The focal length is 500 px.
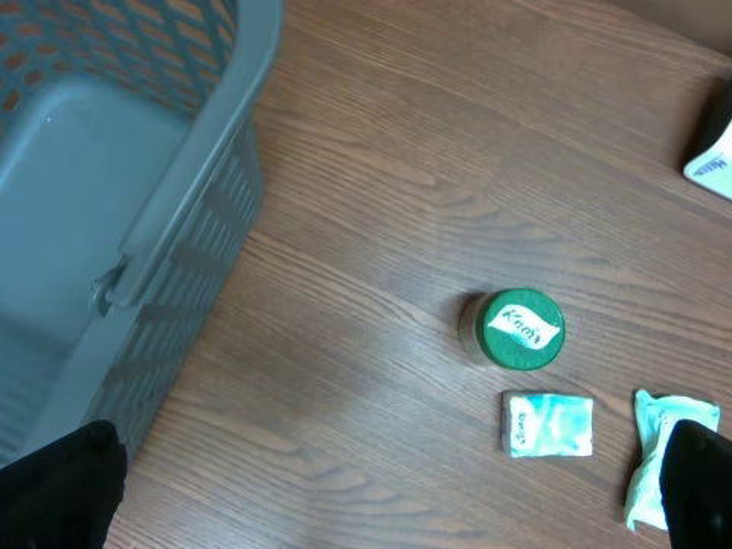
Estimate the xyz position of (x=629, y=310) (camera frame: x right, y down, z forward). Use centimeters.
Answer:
(25.5, 3.5, 47.7)

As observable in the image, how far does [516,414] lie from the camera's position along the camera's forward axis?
0.435 meters

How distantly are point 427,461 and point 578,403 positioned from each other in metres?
0.145

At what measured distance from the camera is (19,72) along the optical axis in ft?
1.354

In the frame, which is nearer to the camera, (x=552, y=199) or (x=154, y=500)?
(x=154, y=500)

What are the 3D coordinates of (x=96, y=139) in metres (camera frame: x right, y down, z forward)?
(-0.246, -0.123, 0.451)

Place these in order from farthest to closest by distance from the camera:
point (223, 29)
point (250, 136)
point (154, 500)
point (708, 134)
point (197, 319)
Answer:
point (708, 134) → point (154, 500) → point (197, 319) → point (250, 136) → point (223, 29)

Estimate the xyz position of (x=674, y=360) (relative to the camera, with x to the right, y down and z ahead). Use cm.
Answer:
(29.8, 8.3, 47.3)

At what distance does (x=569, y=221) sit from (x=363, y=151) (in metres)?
0.213

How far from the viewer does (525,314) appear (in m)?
0.387

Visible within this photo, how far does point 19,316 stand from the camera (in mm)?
431

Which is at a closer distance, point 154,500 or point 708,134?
point 154,500

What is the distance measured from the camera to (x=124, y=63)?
389 millimetres

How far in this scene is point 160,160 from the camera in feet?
1.481

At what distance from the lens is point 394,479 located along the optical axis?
45.2 cm

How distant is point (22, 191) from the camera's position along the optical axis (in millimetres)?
441

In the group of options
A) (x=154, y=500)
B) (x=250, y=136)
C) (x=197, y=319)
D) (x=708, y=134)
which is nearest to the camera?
(x=250, y=136)

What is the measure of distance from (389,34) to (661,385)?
436mm

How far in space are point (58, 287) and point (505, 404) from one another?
41.1cm

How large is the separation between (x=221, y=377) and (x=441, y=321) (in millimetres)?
211

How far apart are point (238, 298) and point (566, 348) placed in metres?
0.314

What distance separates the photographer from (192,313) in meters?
0.385

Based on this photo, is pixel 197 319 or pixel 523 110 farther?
pixel 523 110
